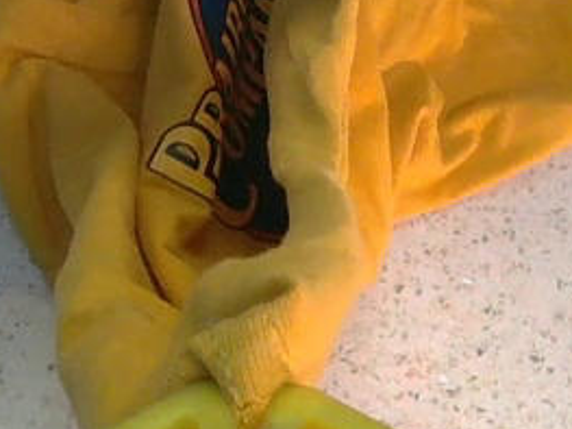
1. Of the spot at (538, 140) and the spot at (336, 421), which one is farther from the camera?
A) the spot at (538, 140)
B) the spot at (336, 421)
A
2. Guess how far the spot at (22, 362) is from the lens.
A) 304 mm
B) 531 mm
C) 929 mm
A
3. how far away is the spot at (336, 421) from the spot at (246, 86)
A) 123 mm
B) 30 mm
C) 249 mm
D) 61 mm
C
4. which is nearer, the spot at (172, 142) or the spot at (518, 27)
A) the spot at (518, 27)
B) the spot at (172, 142)
B
5. distance from camera to the spot at (399, 223)?
A) 49 mm
B) 184 mm
C) 356 mm
D) 95 mm
C
6. i need the depth for the spot at (246, 86)
A) 322 mm
B) 1488 mm
C) 692 mm
A
7. Please give distance of the spot at (399, 223) from the spot at (538, 140).
A) 71 mm
B) 134 mm
A
8. How distant is the spot at (172, 142) from the spot at (22, 362)?
A) 58 mm
B) 95 mm
B
